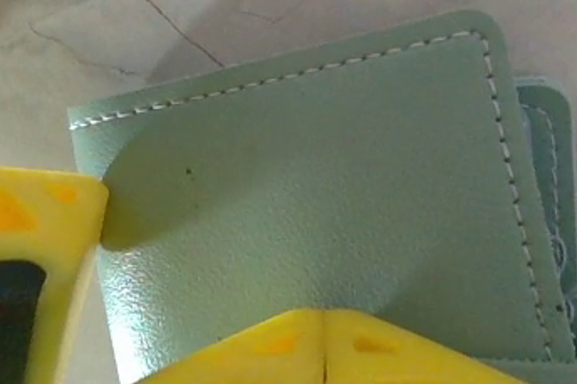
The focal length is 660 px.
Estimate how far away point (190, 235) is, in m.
0.10
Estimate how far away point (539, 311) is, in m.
0.09
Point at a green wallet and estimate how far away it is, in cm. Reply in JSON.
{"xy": [361, 171], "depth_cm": 9.3}
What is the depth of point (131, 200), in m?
0.10
